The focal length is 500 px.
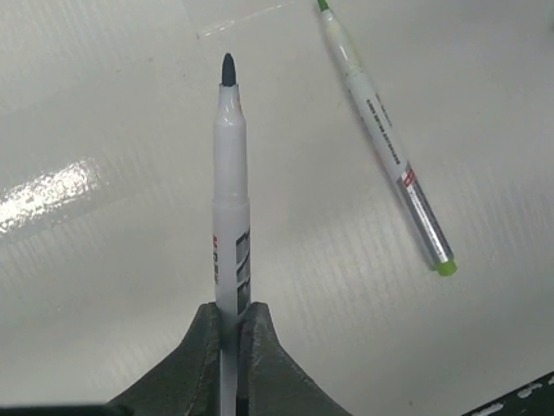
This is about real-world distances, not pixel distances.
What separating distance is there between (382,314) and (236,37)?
0.140m

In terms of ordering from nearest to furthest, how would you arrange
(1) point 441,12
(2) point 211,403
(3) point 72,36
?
1. (2) point 211,403
2. (3) point 72,36
3. (1) point 441,12

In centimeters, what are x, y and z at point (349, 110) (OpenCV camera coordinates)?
(3.1, -4.2, 21.9)

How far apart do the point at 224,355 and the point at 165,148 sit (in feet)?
0.379

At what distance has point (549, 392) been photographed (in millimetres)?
252

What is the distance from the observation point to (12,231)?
0.657 ft

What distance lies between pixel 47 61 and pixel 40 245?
0.074 m

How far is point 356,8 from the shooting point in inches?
8.44

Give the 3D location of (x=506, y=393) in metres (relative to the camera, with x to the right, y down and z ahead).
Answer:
(0.117, 0.095, 0.250)

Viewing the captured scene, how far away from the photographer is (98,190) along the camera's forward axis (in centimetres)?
20.5

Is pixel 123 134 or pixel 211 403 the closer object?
pixel 211 403

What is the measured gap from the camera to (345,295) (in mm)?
228

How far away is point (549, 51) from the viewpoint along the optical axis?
9.11 inches

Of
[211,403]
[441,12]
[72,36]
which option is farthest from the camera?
[441,12]

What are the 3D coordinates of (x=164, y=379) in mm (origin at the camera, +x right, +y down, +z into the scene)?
(-21, 31, 88)

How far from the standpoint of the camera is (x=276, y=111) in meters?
0.213

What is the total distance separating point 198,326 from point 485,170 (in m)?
0.167

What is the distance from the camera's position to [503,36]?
227 millimetres

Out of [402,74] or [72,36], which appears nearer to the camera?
[72,36]

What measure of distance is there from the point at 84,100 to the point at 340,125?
107 millimetres

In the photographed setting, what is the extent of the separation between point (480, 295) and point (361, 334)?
62 mm

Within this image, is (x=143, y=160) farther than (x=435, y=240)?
No

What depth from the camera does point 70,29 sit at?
196mm
